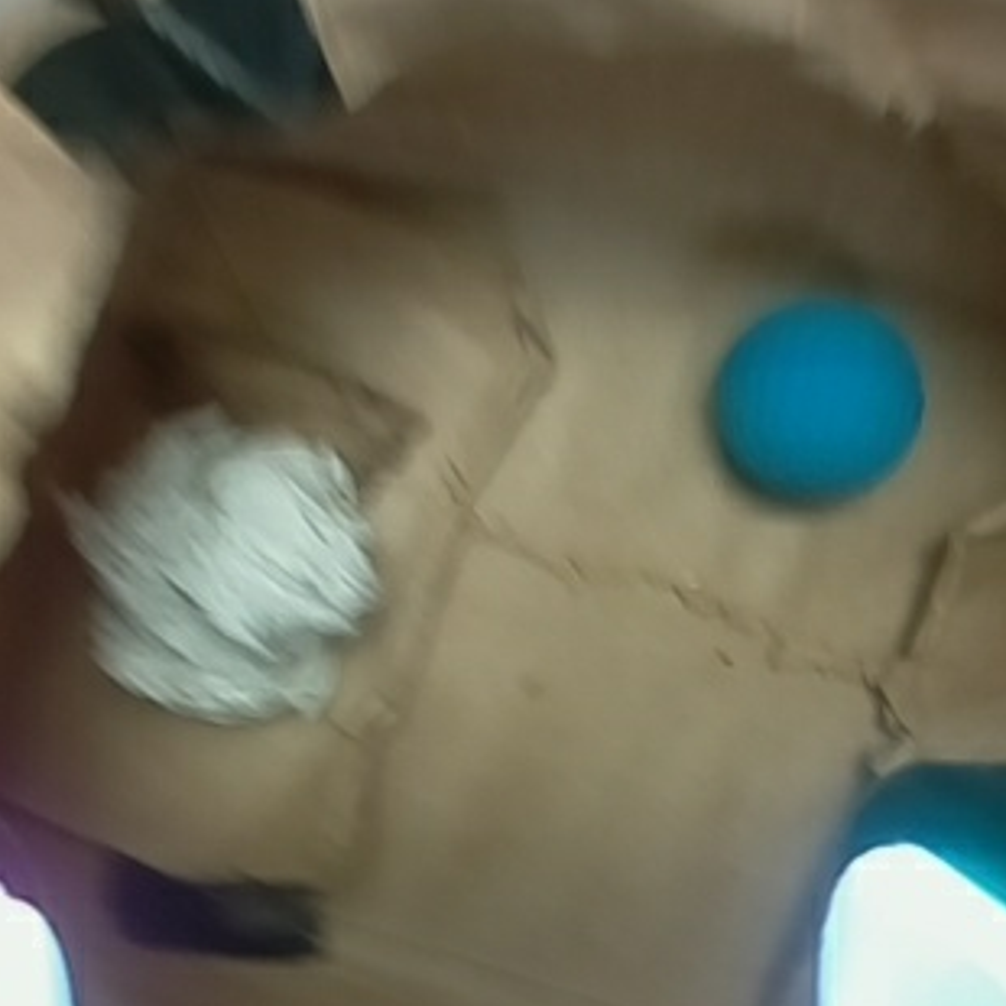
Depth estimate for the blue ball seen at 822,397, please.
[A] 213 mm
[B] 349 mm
A
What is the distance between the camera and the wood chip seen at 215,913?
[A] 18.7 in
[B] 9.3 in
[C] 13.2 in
B
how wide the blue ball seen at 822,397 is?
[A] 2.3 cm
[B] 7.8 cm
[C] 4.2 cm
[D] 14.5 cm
C
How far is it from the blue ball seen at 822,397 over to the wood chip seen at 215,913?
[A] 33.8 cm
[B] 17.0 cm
B
